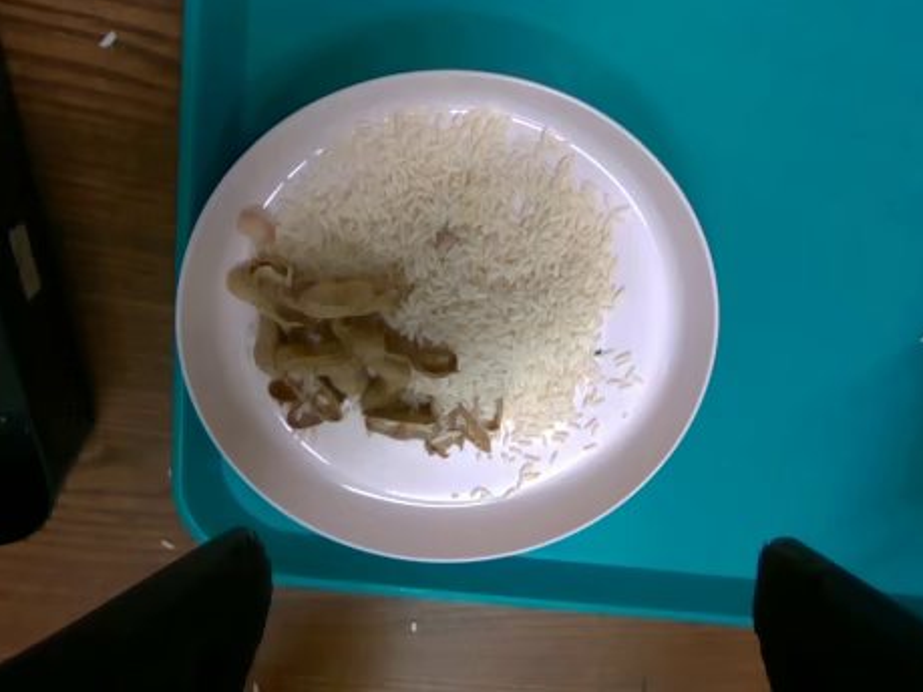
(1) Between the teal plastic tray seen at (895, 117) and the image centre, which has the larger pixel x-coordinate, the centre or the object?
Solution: the object
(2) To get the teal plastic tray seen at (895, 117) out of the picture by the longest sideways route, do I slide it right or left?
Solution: left
